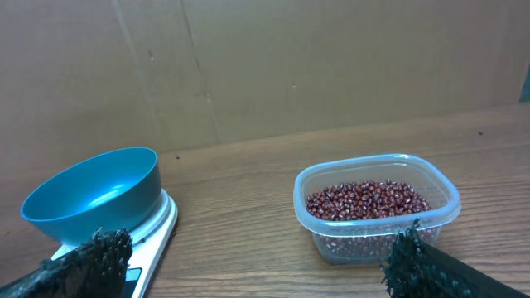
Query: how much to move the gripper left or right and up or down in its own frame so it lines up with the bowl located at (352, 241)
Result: right 8.4 cm, down 11.5 cm
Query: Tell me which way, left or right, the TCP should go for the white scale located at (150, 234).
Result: left
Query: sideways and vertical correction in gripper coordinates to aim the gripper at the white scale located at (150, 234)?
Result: left 15.1 cm, down 18.2 cm
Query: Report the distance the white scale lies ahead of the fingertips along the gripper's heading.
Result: 20.3 cm
